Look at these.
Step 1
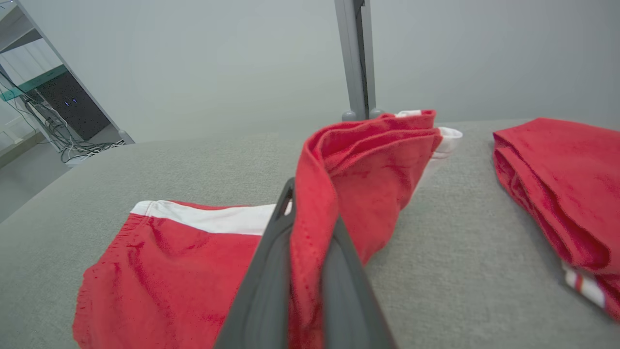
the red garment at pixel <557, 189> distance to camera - 16 cm
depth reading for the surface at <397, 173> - 14 cm
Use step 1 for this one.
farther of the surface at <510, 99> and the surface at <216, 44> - The surface at <216, 44>
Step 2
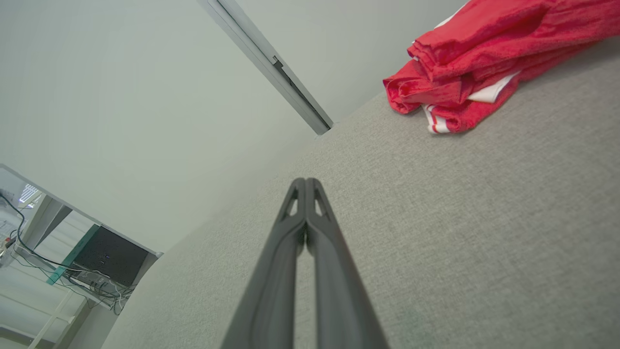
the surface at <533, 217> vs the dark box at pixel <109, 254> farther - The dark box at pixel <109, 254>
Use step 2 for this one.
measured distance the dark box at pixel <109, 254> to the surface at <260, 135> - 191 cm
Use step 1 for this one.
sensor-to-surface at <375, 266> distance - 17 cm
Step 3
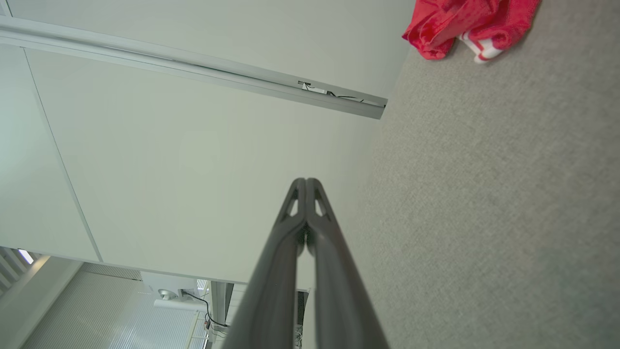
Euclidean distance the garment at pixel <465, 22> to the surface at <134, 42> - 73 cm
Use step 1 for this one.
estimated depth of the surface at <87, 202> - 35 cm
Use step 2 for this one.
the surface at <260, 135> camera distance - 76 cm
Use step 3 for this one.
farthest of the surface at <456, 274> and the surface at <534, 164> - The surface at <456, 274>
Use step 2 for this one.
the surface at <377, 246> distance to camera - 20 cm
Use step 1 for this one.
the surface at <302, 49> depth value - 55 cm
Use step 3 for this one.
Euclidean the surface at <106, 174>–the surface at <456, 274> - 105 cm
